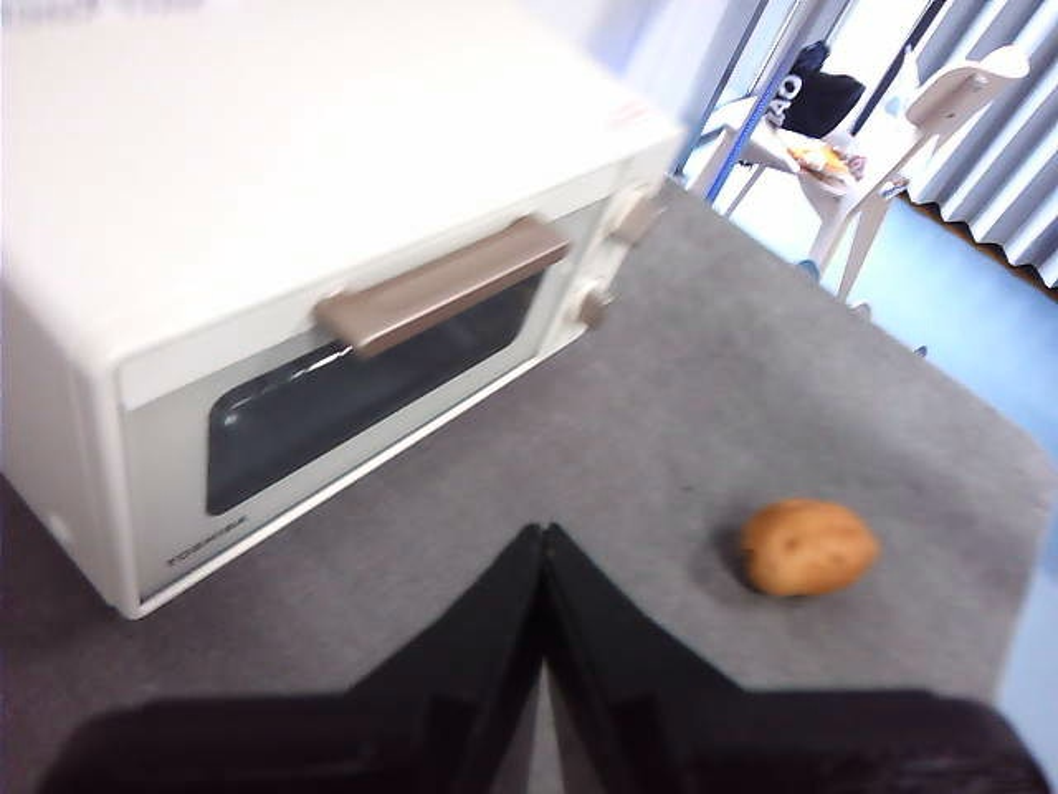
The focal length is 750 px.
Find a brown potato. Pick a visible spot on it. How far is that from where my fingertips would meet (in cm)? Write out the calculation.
Where the fingertips would meet: pixel (547, 578), depth ≈ 12.3 cm
Brown potato: pixel (805, 546), depth ≈ 47.8 cm
Ahead = object depth - fingertip depth = 47.8 - 12.3 = 35.5 cm
Right of the fingertips ≈ 16.7 cm
Down from the fingertips ≈ 6.5 cm
Total distance = sqrt(ahead^2 + right^2 + down^2) = sqrt(35.5^2 + 16.7^2 + 6.5^2) = 39.8 cm
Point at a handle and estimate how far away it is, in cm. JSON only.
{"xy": [376, 318], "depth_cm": 29.1}
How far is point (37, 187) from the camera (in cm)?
25.9
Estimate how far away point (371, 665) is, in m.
0.40
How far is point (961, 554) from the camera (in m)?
0.60
